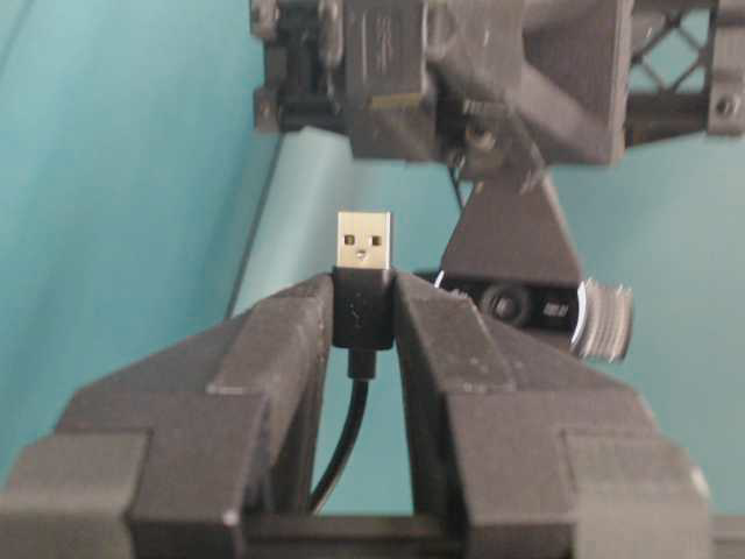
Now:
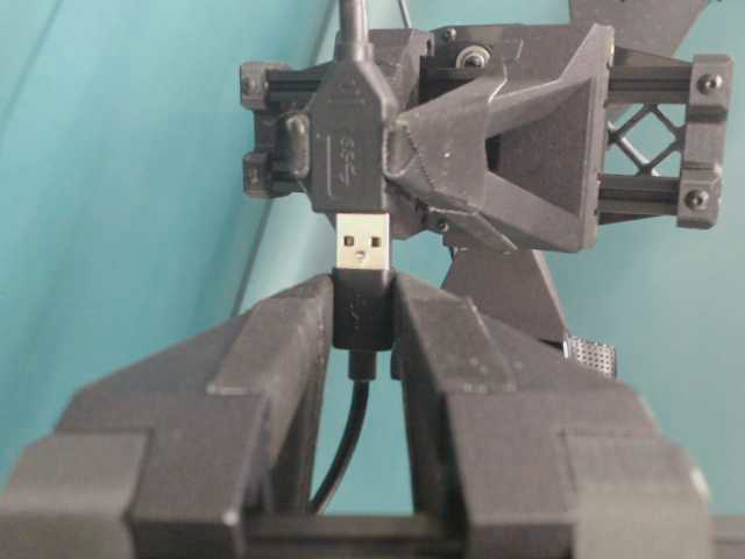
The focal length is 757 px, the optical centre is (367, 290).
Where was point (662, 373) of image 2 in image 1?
[674, 339]
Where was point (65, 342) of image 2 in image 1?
[71, 301]
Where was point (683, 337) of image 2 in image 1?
[695, 302]
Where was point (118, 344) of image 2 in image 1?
[124, 304]
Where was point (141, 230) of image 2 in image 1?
[146, 187]
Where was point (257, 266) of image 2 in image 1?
[264, 230]
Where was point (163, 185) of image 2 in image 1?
[168, 142]
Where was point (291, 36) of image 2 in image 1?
out of view
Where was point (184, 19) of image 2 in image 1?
out of view
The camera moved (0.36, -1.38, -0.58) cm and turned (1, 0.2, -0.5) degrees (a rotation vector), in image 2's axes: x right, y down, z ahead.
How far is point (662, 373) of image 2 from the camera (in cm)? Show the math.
In image 1: (674, 339)
Lens distortion: small
With the camera's turn undone = (674, 339) rotated by (-1, -0.2, 0.5) degrees = (671, 355)
Disparity in y = 355 - 373 = -18 px
Pixels from centre = 355 - 290 = 65 px
Depth = (focal length * move down - pixels from centre * move ahead) / disparity = (757 * (-1.38) - 65 * (-0.58)) / (-18) = (-1044.66 - (-37.7)) / (-18) = -1006.96 / (-18) = 55.9 cm
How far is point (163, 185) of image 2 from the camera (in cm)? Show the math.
In image 1: (168, 142)
Lens distortion: small
With the camera's turn undone = (168, 142) rotated by (-1, -0.2, 0.5) degrees = (167, 154)
Disparity in y = 154 - 185 = -31 px
Pixels from centre = 154 - 290 = -136 px
Depth = (focal length * move down - pixels from centre * move ahead) / disparity = (757 * (-1.38) - (-136) * (-0.58)) / (-31) = (-1044.66 - 78.88) / (-31) = -1123.54 / (-31) = 36.2 cm
